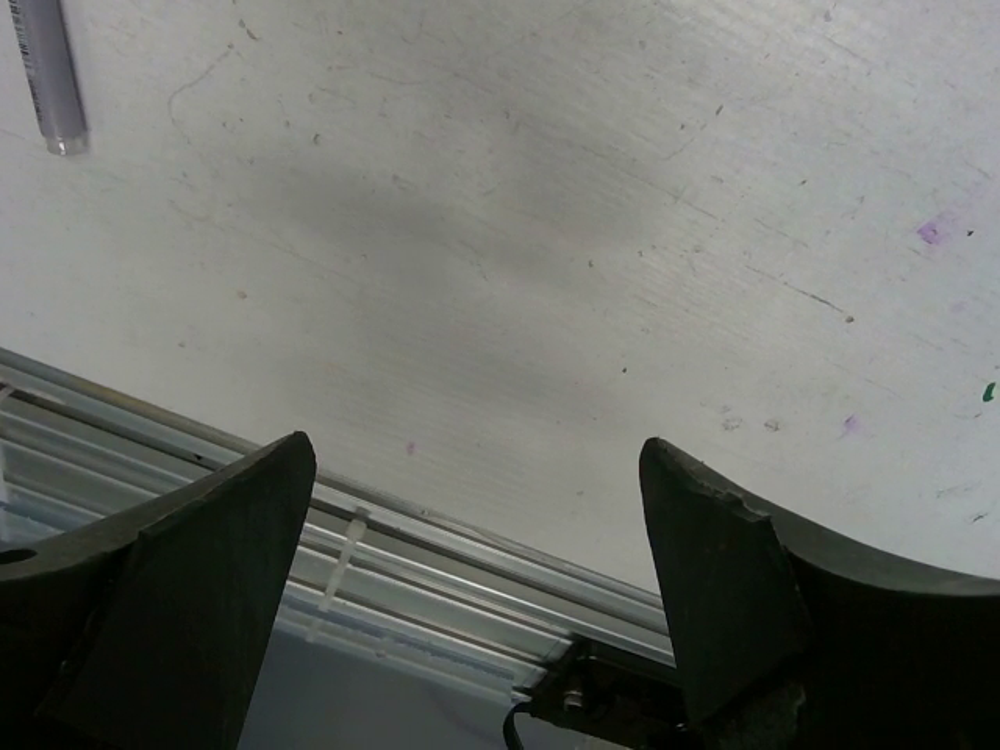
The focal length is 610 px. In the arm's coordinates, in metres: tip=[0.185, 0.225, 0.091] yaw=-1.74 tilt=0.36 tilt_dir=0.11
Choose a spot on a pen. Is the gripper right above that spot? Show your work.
Pen: at (39, 27)
Going straight down, the gripper lands at: (507, 315)
Gap right in the picture ≈ -0.138 m
Gap up in the picture ≈ 0.088 m
Picture right, in the arm's axes = (cos(yaw), sin(yaw)) = (cos(-1.74), sin(-1.74)) = (-0.168, -0.986)
Picture up, in the arm's axes = (-sin(yaw), cos(yaw)) = (0.986, -0.168)
Move = gap right × picture right + gap up × picture up = -0.138 × (-0.168, -0.986) + 0.088 × (0.986, -0.168) = (0.110, 0.121) m
New position = tip + move = (0.185, 0.225) + (0.110, 0.121) = (0.295, 0.346) m
Distance to move = √(0.110² + 0.121²) = 0.164 m
Lined up (within 0.02 m)? 0.164 ≥ 0.02, so no
